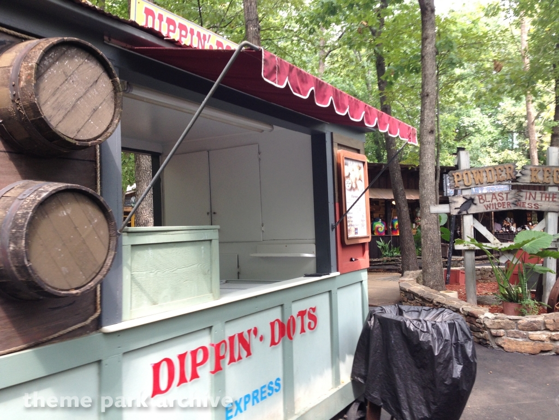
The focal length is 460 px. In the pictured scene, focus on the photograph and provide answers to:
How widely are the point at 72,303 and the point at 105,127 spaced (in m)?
0.83

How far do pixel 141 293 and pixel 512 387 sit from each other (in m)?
4.84

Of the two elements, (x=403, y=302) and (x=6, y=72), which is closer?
(x=6, y=72)

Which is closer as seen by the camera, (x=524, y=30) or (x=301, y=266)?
(x=301, y=266)

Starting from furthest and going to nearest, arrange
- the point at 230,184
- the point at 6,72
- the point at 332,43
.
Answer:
the point at 332,43 > the point at 230,184 > the point at 6,72

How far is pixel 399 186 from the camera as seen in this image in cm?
1245

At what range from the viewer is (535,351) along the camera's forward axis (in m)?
6.75

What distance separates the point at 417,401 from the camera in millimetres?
3586

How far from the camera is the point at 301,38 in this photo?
13.0m

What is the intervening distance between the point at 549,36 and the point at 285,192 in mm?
10313

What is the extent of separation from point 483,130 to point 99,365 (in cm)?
2532

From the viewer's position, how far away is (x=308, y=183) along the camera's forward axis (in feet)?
16.4

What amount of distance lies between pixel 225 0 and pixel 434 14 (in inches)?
233

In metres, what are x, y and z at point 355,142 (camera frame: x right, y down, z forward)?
(0.86, -0.77, 5.28)

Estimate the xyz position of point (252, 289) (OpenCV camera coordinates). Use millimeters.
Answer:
(-218, 642, 3746)

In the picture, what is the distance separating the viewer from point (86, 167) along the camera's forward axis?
229cm

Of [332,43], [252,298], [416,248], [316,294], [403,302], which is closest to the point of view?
[252,298]

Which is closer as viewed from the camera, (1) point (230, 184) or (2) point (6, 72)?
(2) point (6, 72)

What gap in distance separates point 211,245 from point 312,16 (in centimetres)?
987

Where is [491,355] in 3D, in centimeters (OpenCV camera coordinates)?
(305, 209, 669)

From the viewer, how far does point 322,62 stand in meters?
18.7

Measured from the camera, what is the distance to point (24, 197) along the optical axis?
178 cm

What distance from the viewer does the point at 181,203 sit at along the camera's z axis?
19.1 ft
